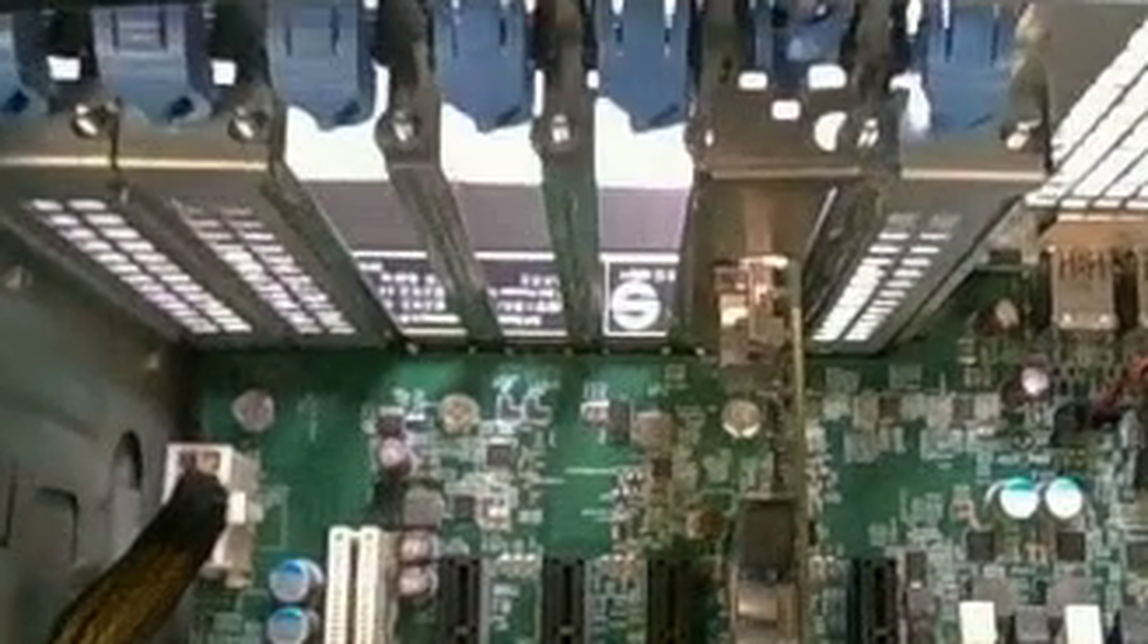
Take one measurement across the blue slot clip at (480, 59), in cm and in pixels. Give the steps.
Actual size: about 1.1 cm
Edges: (438, 63), (529, 55)
Size in the image = sqrt((529 - 438)^2 + (63 - 55)^2) = 91 px
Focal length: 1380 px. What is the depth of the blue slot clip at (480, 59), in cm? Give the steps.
Distance from the camera = focal length * actual size / size in the image = 1380 * 1.1 / 91 = 16.7 cm
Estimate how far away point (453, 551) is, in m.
0.278
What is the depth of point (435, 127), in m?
0.180
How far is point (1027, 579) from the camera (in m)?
0.282
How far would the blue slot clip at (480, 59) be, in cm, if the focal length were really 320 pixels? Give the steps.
Distance from the camera = focal length * actual size / size in the image = 320 * 1.1 / 91 = 3.9 cm
